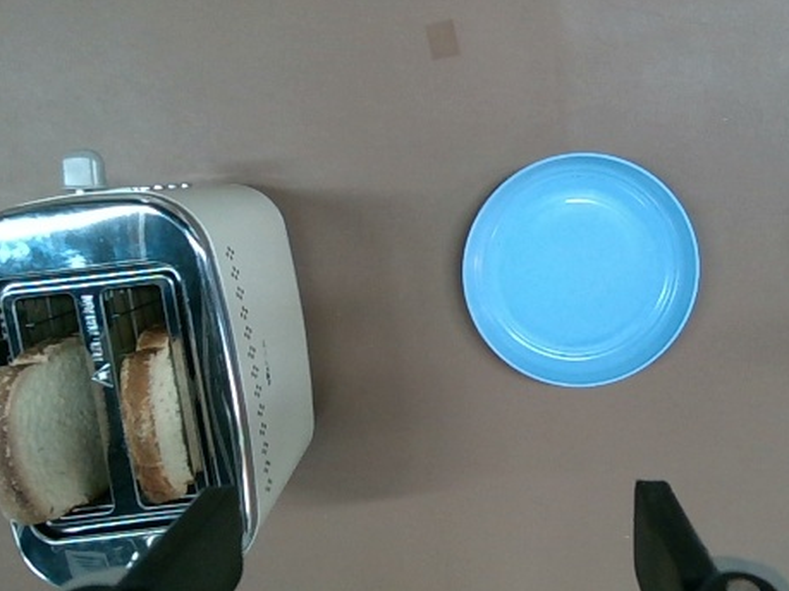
### Would you say the blue plate located at column 583, row 255 or the slice is farther from the gripper's fingertips?
blue plate

### quick depth q: does the blue plate located at column 583, row 255 need to go farther from the cam or closer to the cam to get to the toaster?
closer

### The toaster stays where it is. Does the slice need to move up or down in the image to get there?
up

### Along the horizontal axis of the image, is the blue plate located at column 583, row 255 left or right of the toaster?
right

